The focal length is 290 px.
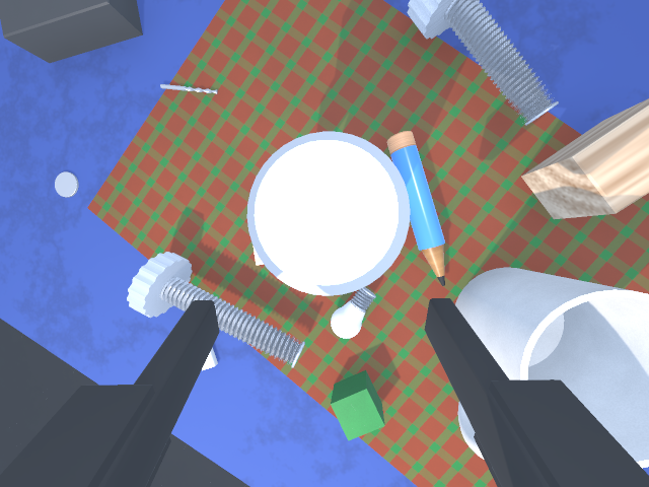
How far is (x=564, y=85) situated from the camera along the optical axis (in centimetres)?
20.1

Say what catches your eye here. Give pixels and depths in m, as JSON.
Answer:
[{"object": "block", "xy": [597, 168], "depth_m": 0.153}, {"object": "bulb", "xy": [352, 315], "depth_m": 0.202}, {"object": "bolt", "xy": [179, 293], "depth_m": 0.205}, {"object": "mug", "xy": [570, 346], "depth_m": 0.190}, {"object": "marker", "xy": [419, 201], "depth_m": 0.196}, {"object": "can", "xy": [329, 213], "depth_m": 0.088}]

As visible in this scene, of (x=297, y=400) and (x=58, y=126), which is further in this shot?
(x=58, y=126)

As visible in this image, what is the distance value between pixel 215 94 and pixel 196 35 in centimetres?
5.3

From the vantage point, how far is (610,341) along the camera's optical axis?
0.163 m

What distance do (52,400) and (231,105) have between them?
141.1 cm

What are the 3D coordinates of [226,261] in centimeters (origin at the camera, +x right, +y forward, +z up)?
(-8.0, 23.4, -1.5)

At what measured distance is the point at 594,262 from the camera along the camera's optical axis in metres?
0.200

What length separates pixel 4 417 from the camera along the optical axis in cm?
107.6

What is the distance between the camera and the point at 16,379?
1.065m

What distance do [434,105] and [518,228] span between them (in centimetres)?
10.9

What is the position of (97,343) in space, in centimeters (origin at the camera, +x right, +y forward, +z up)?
(-19.9, 25.1, -8.8)

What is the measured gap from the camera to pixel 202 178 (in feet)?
0.771

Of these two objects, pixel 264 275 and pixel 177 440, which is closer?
pixel 264 275

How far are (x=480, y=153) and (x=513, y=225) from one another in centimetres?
5.7

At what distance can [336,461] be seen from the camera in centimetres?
22.7

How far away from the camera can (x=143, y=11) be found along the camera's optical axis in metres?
0.239

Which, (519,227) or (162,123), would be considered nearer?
(519,227)
